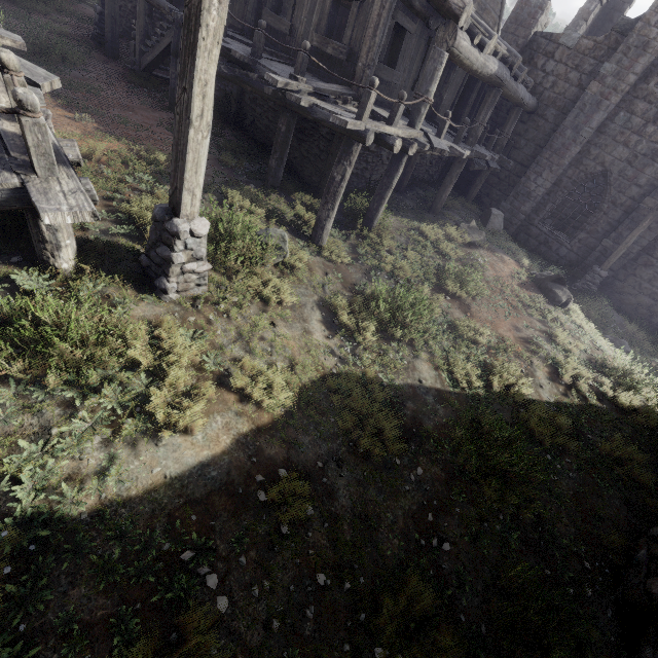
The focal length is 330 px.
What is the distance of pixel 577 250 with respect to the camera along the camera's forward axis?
15930 millimetres

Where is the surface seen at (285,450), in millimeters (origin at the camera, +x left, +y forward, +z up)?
(573, 4312, -1597)

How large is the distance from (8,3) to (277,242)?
16535 millimetres

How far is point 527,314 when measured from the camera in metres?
9.77

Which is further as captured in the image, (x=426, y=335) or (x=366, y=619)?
(x=426, y=335)

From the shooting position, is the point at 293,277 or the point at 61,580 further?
the point at 293,277

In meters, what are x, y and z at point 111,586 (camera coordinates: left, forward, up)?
(1.75, 2.65, -2.07)

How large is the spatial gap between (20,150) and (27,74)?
2674 millimetres

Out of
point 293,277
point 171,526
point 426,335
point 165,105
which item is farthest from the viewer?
point 165,105

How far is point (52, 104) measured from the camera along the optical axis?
8.03 m

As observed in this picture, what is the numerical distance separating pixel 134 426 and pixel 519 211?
1880 cm

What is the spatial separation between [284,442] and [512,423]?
4.78 metres

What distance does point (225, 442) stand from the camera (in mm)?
3844

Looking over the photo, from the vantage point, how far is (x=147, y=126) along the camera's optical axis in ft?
29.0

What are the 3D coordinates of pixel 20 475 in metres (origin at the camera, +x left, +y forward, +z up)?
(2.57, 2.74, -1.22)

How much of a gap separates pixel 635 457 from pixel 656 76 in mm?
15330

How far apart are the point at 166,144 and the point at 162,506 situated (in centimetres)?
891

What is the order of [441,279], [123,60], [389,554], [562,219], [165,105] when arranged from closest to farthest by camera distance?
1. [389,554]
2. [441,279]
3. [165,105]
4. [123,60]
5. [562,219]

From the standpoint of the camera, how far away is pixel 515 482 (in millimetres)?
5340

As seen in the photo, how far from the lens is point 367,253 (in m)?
9.35

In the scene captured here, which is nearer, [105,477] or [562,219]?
[105,477]

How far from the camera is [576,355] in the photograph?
8930 millimetres

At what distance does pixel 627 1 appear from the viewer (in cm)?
1905
